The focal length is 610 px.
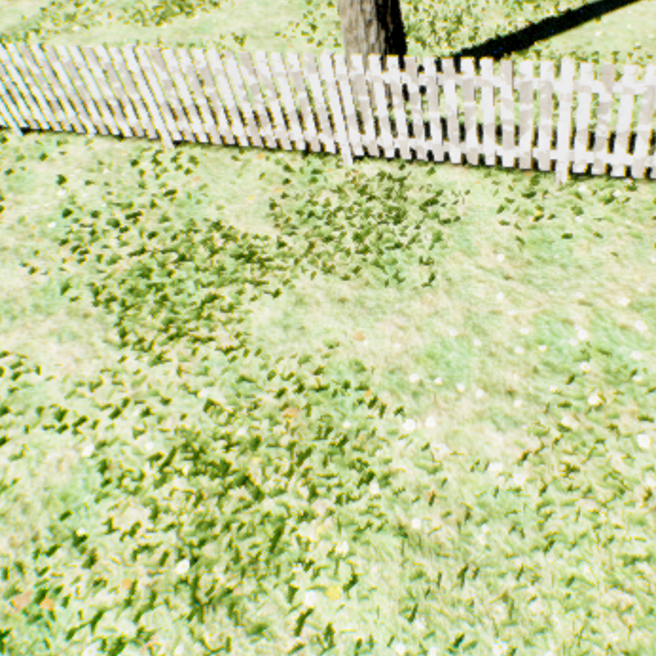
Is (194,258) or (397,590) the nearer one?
(397,590)

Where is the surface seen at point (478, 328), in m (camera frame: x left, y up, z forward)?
(-1.29, 0.01, 5.06)

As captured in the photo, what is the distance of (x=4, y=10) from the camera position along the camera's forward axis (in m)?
13.4

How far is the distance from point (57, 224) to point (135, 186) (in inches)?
36.2

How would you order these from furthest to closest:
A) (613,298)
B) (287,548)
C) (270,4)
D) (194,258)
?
1. (270,4)
2. (194,258)
3. (613,298)
4. (287,548)

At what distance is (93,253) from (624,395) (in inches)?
214

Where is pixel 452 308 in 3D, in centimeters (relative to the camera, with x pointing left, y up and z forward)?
(-111, 19, 528)

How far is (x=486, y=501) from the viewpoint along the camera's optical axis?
13.6 feet

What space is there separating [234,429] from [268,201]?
9.39 feet

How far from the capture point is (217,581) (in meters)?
4.28

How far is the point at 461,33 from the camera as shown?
8.94 metres

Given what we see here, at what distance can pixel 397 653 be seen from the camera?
376 cm

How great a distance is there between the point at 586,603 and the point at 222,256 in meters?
4.42

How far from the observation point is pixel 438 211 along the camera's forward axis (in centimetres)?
616

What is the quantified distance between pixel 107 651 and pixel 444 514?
2115mm

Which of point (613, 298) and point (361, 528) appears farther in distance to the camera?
point (613, 298)

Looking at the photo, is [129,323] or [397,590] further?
[129,323]

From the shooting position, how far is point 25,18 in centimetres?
1281

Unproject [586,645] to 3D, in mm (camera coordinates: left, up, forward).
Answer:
(-1454, -1726, 3516)

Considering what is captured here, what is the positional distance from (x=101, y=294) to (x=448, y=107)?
154 inches

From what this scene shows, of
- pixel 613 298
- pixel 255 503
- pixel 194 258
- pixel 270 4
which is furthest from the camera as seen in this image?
pixel 270 4

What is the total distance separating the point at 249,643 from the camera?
401 centimetres

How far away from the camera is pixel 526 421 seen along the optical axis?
14.5 ft
